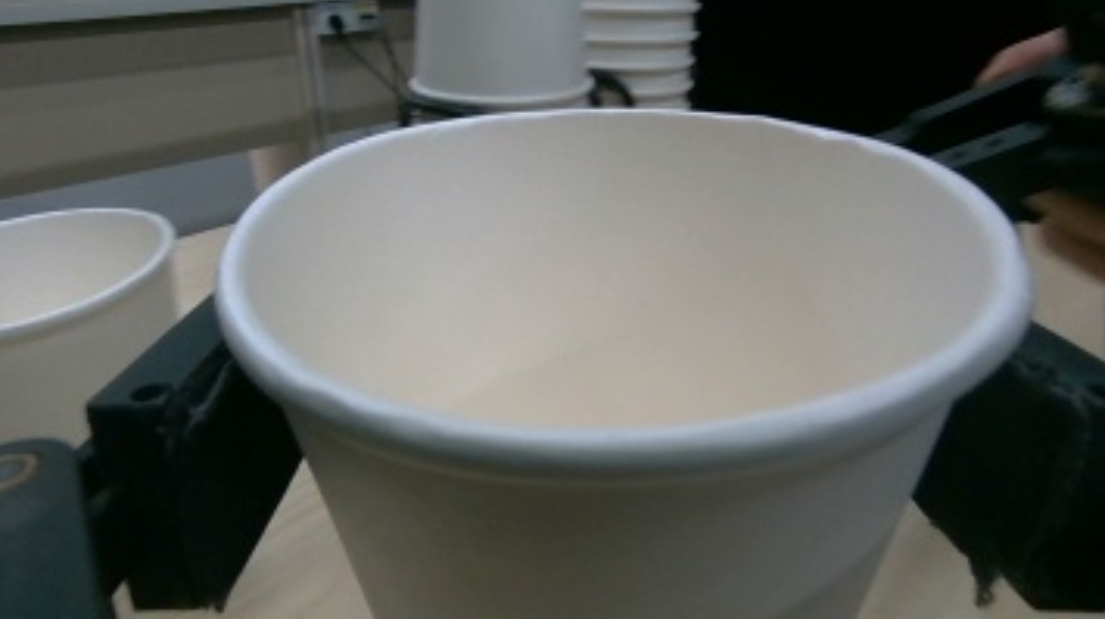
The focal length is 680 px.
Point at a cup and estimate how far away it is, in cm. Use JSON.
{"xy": [617, 331], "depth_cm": 13.4}
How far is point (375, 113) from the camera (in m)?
1.882
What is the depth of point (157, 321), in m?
0.216
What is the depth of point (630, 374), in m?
0.133
